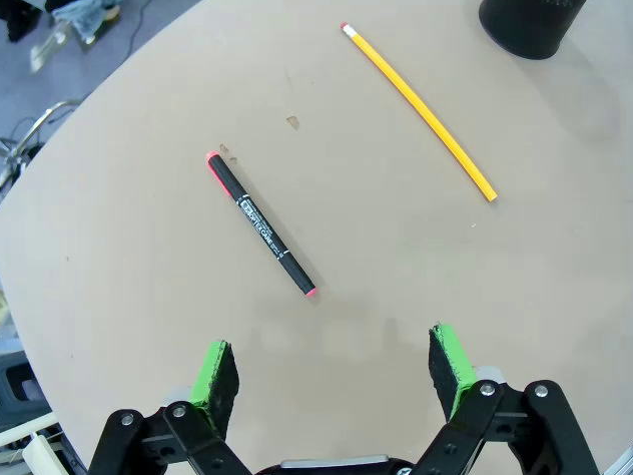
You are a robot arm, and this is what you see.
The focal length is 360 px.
How far from the camera would you say the yellow pencil at x=418, y=109 is? Measure in centimeters. 25.2 cm
From where the camera stands, is the dark marker at x=260, y=223 or point x=66, y=280 closer? The dark marker at x=260, y=223
Which is the closer of the two, point x=47, y=437 or point x=65, y=404? Point x=65, y=404
In this image, is point x=333, y=155 over 10 cm away from the camera? Reply YES or NO. YES
Quick one: depth of point x=46, y=355? Measure in centimeters. 28.9 cm
Roughly how far is point x=47, y=437 from the yellow pencil at x=418, y=109 in the actual scene? Measure in centimeters. 191.8 cm
How far off is point x=118, y=304 from whoever took this picture? Measure in centimeters. 27.9 cm
For this image, determine the depth of point x=122, y=160. Measure in centimeters. 29.6 cm
